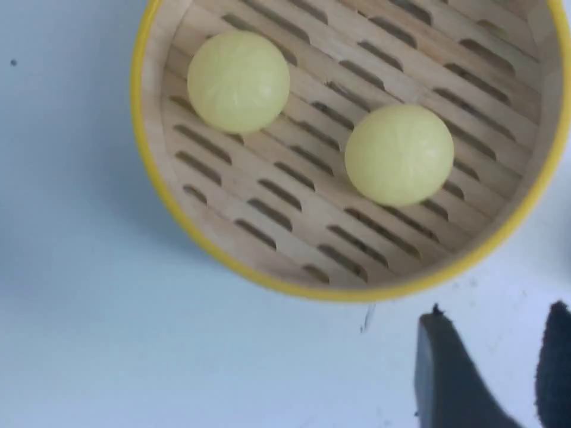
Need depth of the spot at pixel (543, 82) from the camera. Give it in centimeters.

Approx. 28.3 cm

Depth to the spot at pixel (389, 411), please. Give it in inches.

Approx. 13.6 in

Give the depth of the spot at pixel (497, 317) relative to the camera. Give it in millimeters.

Approx. 333 mm

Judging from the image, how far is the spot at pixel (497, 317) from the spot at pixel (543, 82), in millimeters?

Approx. 141 mm

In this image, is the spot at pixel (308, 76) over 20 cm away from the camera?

Yes

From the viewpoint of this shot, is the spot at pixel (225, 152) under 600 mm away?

Yes

